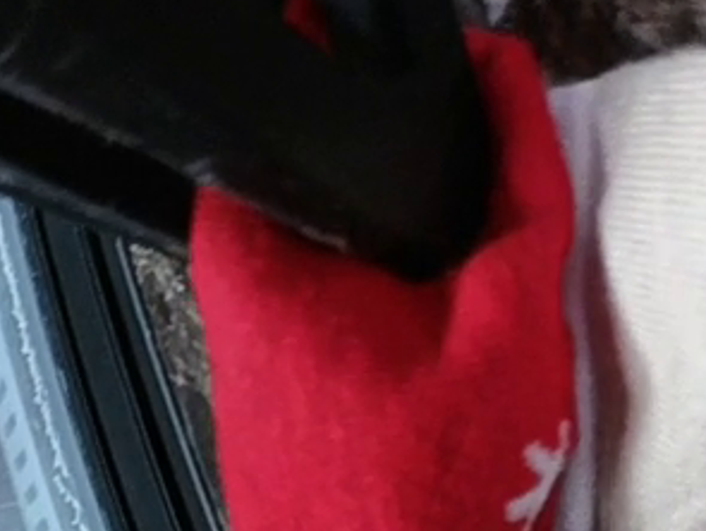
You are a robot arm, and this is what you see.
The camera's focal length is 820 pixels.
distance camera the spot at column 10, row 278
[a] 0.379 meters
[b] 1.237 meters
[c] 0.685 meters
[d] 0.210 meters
d
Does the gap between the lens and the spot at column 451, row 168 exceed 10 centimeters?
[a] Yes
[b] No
b
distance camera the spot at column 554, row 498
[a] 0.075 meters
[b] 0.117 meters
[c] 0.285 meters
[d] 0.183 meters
a
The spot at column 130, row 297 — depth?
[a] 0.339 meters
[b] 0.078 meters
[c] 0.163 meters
c
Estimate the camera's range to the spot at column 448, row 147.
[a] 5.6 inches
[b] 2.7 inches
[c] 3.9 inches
b
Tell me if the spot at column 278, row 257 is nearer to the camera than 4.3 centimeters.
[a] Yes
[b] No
b
